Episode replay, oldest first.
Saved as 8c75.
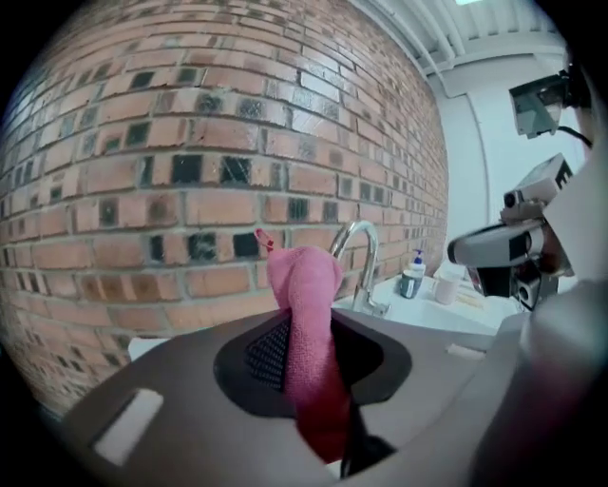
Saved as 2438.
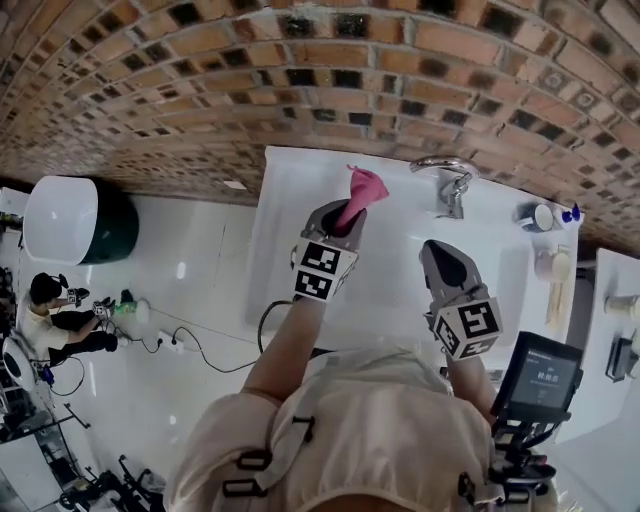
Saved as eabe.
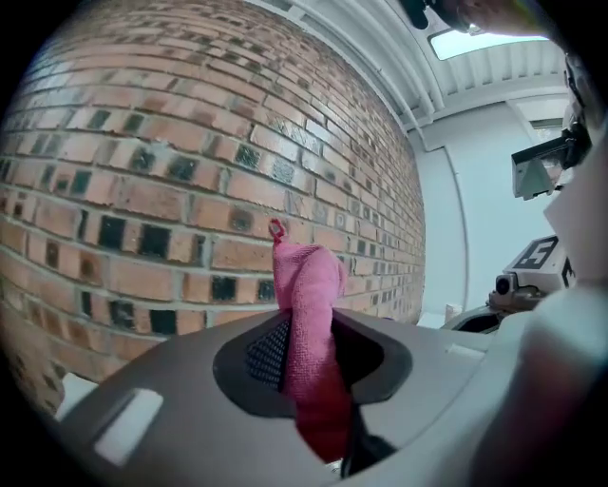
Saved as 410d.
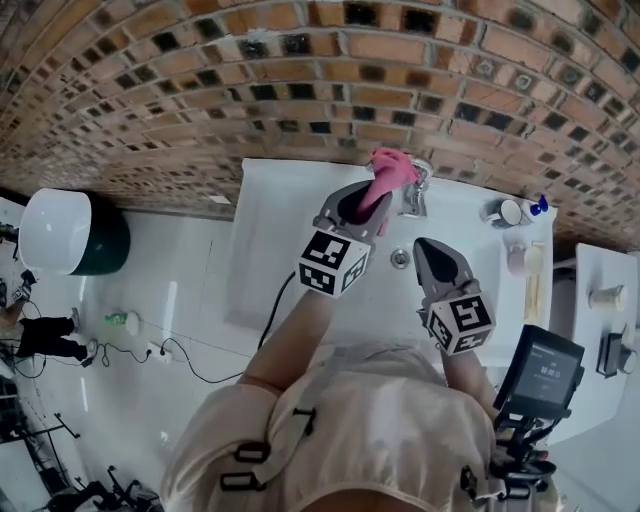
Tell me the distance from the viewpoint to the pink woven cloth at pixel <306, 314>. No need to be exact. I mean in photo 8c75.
Looks like 0.09 m.
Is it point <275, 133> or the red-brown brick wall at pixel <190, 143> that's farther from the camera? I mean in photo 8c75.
Point <275, 133>, it's more distant.
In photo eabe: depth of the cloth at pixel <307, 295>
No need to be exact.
Approximately 0.10 m.
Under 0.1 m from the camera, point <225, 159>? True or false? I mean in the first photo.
false
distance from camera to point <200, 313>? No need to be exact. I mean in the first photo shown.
Roughly 0.21 m.
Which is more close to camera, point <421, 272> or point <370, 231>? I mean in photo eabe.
The closer one is point <370, 231>.
